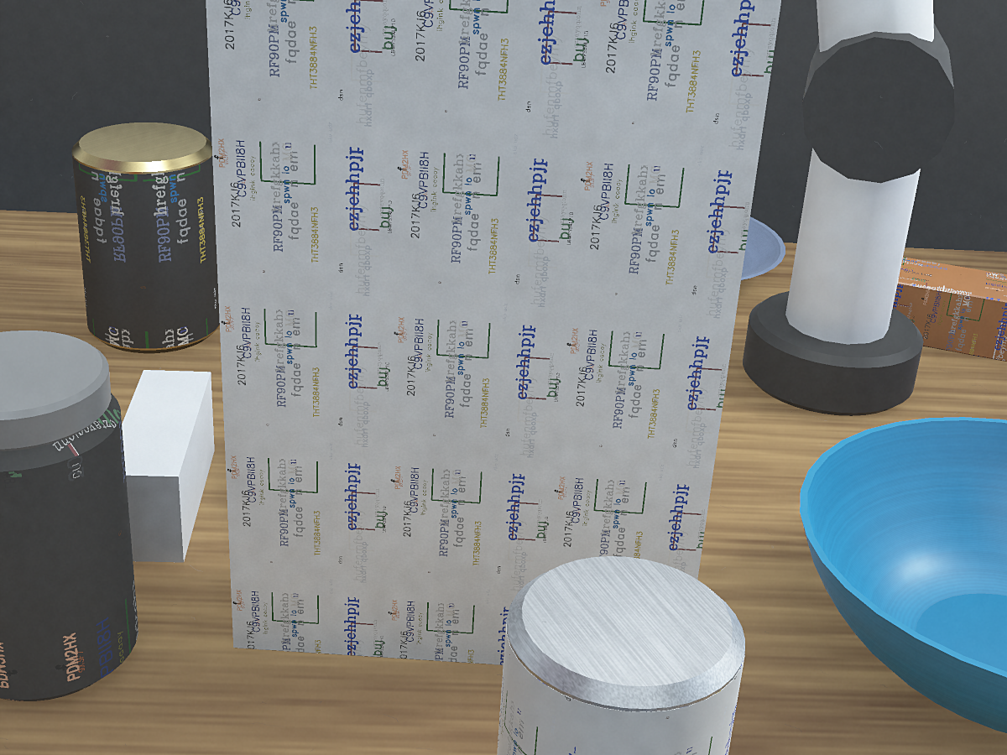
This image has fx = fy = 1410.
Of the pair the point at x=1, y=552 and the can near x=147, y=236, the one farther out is the can near x=147, y=236.
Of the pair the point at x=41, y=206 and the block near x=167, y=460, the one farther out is the point at x=41, y=206.
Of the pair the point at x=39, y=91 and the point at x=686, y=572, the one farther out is the point at x=39, y=91.
